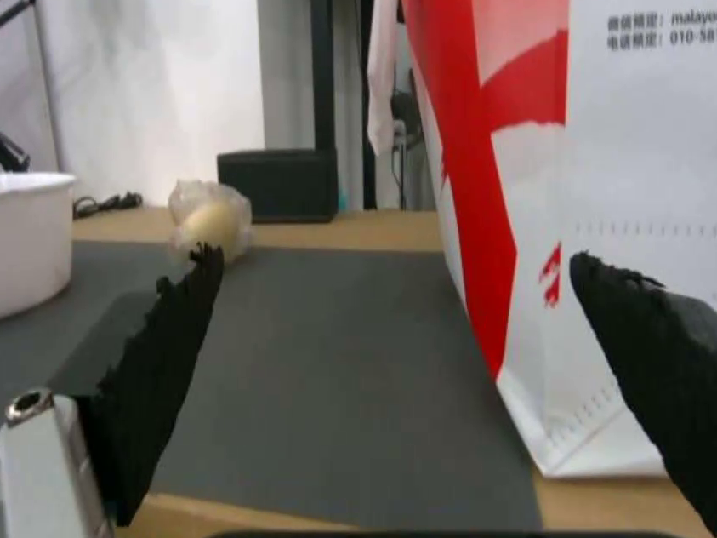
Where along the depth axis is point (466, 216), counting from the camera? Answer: Somewhere near 22 cm.
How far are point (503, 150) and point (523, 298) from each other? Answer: My estimate is 5 cm.
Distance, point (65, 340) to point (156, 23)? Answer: They're about 70 cm apart.
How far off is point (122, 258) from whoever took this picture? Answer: 59 cm from the camera.
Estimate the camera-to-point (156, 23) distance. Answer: Around 88 cm.
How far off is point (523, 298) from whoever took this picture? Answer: Depth: 20 cm.
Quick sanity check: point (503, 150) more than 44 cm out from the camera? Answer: no
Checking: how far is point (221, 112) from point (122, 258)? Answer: They're about 38 cm apart.
